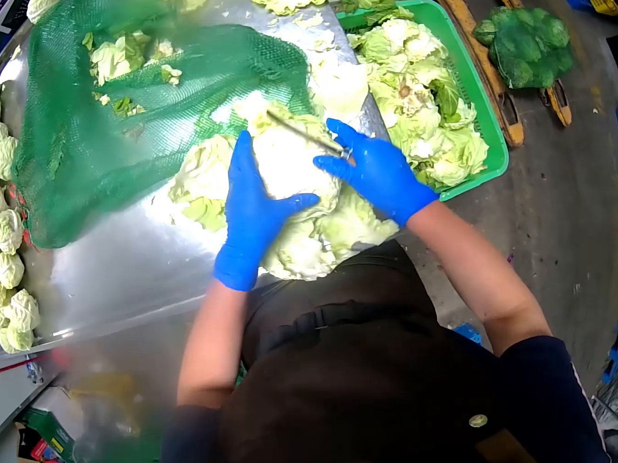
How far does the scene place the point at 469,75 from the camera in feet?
2.14

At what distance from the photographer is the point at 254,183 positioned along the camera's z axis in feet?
1.11

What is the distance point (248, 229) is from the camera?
0.33 m

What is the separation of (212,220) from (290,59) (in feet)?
0.95

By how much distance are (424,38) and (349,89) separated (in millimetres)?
414

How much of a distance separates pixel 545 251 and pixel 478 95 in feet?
4.29

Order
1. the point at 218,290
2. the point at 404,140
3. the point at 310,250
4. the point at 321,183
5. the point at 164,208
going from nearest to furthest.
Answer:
1. the point at 218,290
2. the point at 321,183
3. the point at 310,250
4. the point at 164,208
5. the point at 404,140

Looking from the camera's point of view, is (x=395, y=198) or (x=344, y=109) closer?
(x=395, y=198)

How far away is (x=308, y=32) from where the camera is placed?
440 millimetres

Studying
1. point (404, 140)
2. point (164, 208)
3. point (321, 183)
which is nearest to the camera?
point (321, 183)

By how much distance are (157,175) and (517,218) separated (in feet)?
5.31

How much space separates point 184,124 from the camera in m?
0.47

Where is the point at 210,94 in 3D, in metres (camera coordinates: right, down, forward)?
(-0.185, -0.252, 0.456)

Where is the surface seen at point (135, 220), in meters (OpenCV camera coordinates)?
(-0.356, -0.021, 0.501)

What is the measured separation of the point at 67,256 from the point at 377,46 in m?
1.00

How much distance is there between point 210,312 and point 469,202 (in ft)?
4.61

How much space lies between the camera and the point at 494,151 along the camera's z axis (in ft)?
2.24

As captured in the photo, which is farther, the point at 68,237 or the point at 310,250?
the point at 68,237

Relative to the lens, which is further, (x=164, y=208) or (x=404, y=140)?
(x=404, y=140)

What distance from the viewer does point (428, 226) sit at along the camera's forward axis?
315 millimetres

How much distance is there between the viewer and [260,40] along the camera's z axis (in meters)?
0.37

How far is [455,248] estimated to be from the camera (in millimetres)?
298

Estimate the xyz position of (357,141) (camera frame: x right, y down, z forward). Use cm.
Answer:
(5.9, -11.2, 33.6)
